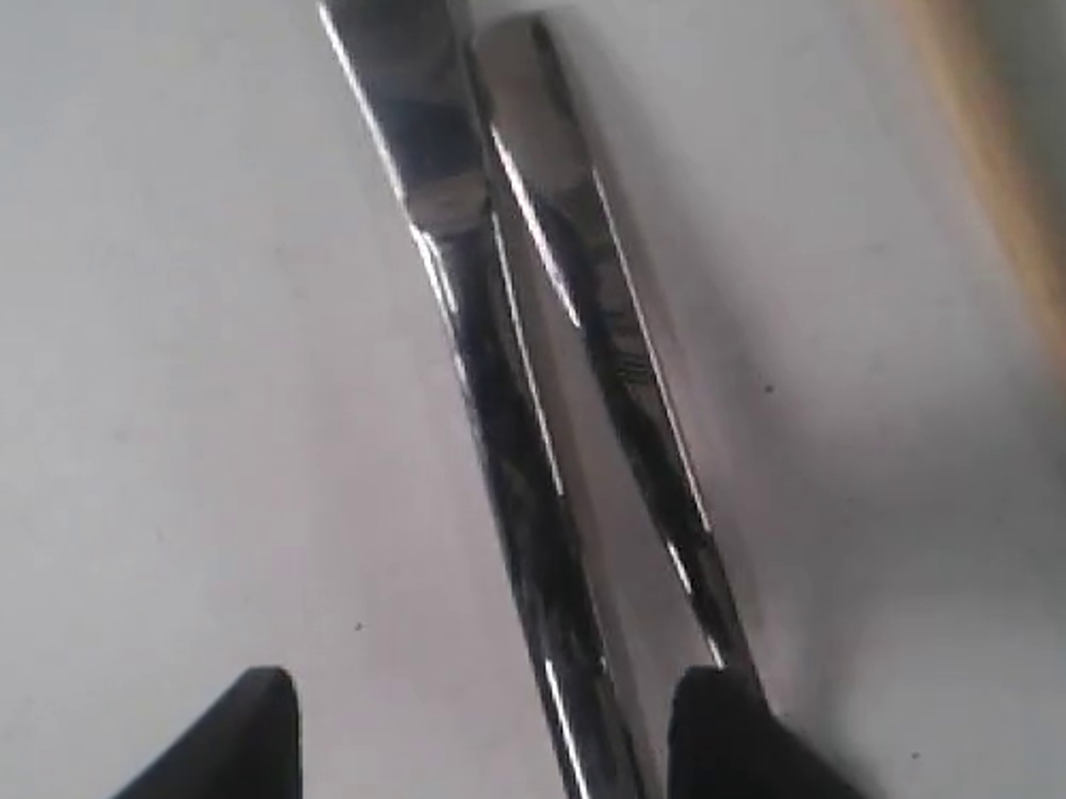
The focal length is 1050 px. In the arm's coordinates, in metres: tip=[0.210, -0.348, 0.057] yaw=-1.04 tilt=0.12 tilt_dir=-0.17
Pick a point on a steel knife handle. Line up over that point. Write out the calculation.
Steel knife handle: at (510, 469)
Going straight down, the gripper lands at: (473, 651)
Offset right in the picture ≈ 0.005 m
Offset up in the picture ≈ 0.025 m
Picture right, in the arm's axes = (cos(yaw), sin(yaw)) = (cos(-1.04), sin(-1.04)) = (0.506, -0.862)
Picture up, in the arm's axes = (-sin(yaw), cos(yaw)) = (0.862, 0.506)
Move = offset right * picture right + offset up * picture up = 0.005 * (0.506, -0.862) + 0.025 * (0.862, 0.506) = (0.024, 0.008) m
Target = tip + move = (0.210, -0.348) + (0.024, 0.008) = (0.234, -0.340) m
Distance to move = sqrt(0.024^2 + 0.008^2) = 0.025 m
Lined up before moving (within 0.02 m)? 0.025 >= 0.02, so no
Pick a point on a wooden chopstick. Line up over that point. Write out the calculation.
Wooden chopstick: at (1052, 278)
Going straight down, the gripper lands at: (473, 651)
Offset right in the picture ≈ 0.072 m
Offset up in the picture ≈ 0.049 m
Picture right, in the arm's axes = (cos(yaw), sin(yaw)) = (cos(-1.04), sin(-1.04)) = (0.506, -0.862)
Picture up, in the arm's axes = (-sin(yaw), cos(yaw)) = (0.862, 0.506)
Move = offset right * picture right + offset up * picture up = 0.072 * (0.506, -0.862) + 0.049 * (0.862, 0.506) = (0.079, -0.037) m
Target = tip + move = (0.210, -0.348) + (0.079, -0.037) = (0.289, -0.385) m
Distance to move = sqrt(0.079^2 + (-0.037)^2) = 0.087 m
Lined up before moving (within 0.02 m)? 0.087 >= 0.02, so no
